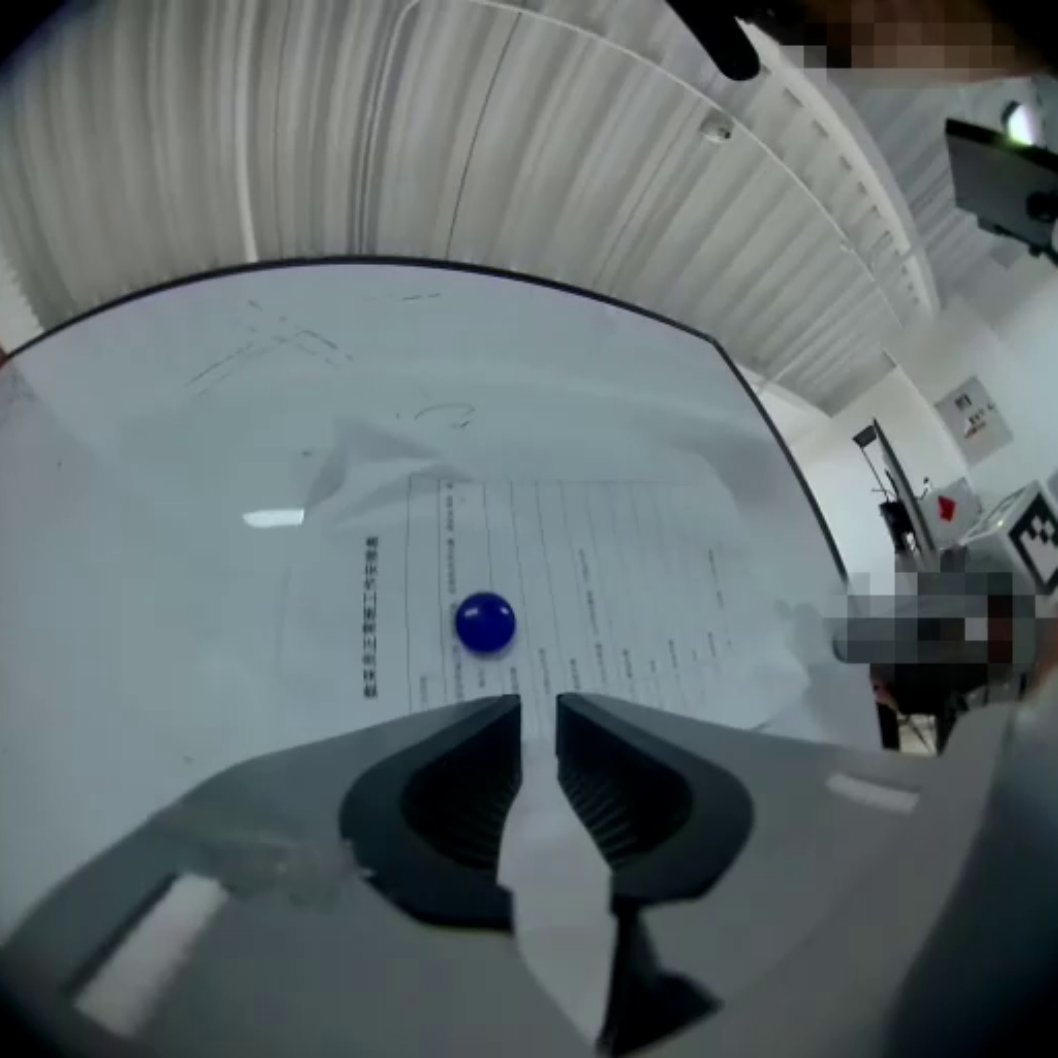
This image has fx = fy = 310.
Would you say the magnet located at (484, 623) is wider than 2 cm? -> Yep
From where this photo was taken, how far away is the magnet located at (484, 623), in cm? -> 15.2 cm, roughly.
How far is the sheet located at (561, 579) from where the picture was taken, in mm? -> It's 179 mm away.
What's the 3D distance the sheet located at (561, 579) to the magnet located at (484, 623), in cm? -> 5.3 cm
